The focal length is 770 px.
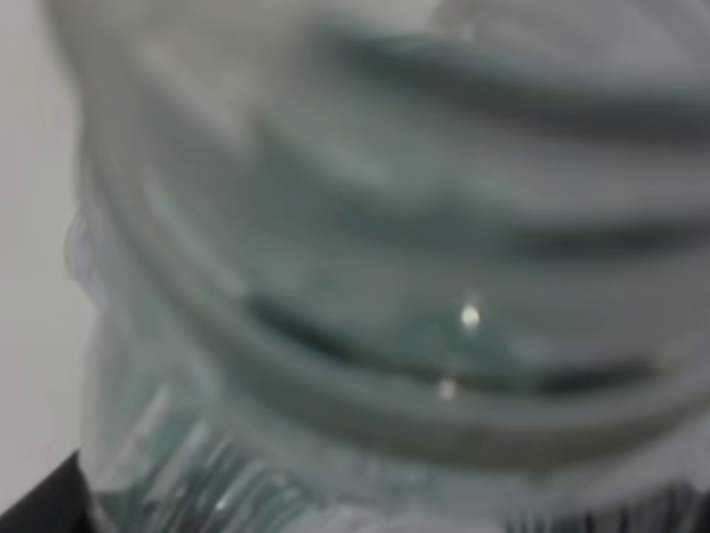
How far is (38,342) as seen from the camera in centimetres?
23.1

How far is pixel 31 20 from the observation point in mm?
160

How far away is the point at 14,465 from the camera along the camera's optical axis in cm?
26.6

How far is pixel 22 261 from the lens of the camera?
8.01 inches

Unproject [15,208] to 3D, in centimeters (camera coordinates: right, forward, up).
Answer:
(-8.3, 19.0, 1.4)

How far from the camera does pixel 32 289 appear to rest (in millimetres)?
214

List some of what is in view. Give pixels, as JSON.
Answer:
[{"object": "clear ribbed bottle", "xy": [422, 246]}]

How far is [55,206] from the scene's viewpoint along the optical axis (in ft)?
0.654

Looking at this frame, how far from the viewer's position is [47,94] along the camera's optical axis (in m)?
0.175

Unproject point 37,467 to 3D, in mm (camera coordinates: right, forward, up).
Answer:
(-114, 278, -72)

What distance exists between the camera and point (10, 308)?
8.37 inches
